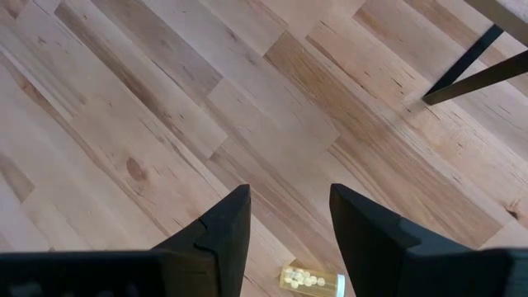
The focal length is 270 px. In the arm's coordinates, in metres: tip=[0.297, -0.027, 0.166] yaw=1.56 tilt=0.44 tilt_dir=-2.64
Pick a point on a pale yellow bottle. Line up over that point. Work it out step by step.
Pale yellow bottle: pixel (316, 284)
Going straight down, the gripper lands at: (317, 170)
Gap right in the image ≈ -0.001 m
Gap up in the image ≈ -0.120 m
Image right, in the arm's axes = (cos(yaw), sin(yaw)) = (cos(1.56), sin(1.56)) = (0.011, 1.000)
Image up, in the arm's axes = (-sin(yaw), cos(yaw)) = (-1.000, 0.011)
Move = gap right * image right + gap up * image up = -0.001 * (0.011, 1.000) + (-0.120) * (-1.000, 0.011) = (0.120, -0.002) m
Goal = tip + move = (0.297, -0.027) + (0.120, -0.002) = (0.417, -0.029) m
Length of the move = sqrt(0.120^2 + (-0.002)^2) = 0.120 m
Lined up before moving (within 0.02 m)? 0.120 >= 0.02, so no
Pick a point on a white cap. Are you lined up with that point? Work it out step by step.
White cap: pixel (340, 279)
Going straight down, the gripper lands at: (317, 170)
Gap right in the image ≈ 0.024 m
Gap up in the image ≈ -0.113 m
Image right, in the arm's axes = (cos(yaw), sin(yaw)) = (cos(1.56), sin(1.56)) = (0.011, 1.000)
Image up, in the arm's axes = (-sin(yaw), cos(yaw)) = (-1.000, 0.011)
Move = gap right * image right + gap up * image up = 0.024 * (0.011, 1.000) + (-0.113) * (-1.000, 0.011) = (0.113, 0.023) m
Goal = tip + move = (0.297, -0.027) + (0.113, 0.023) = (0.410, -0.004) m
Length of the move = sqrt(0.113^2 + 0.023^2) = 0.115 m
Lined up (within 0.02 m)? 0.115 >= 0.02, so no
